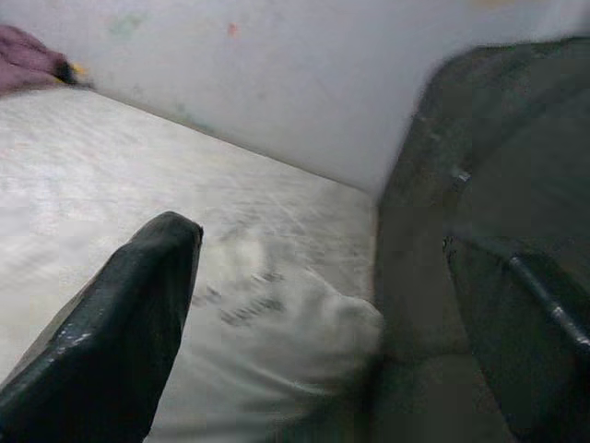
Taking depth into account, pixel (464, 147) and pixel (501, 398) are 53.0 cm apart.
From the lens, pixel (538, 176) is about 31.4 cm away.
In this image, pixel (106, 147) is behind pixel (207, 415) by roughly 75.5 cm.
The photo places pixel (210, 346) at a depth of 38.9 cm.
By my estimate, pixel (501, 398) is 7.8 cm from the camera.
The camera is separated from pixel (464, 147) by 54.8 cm.
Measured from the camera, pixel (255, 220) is 97.5 cm away.
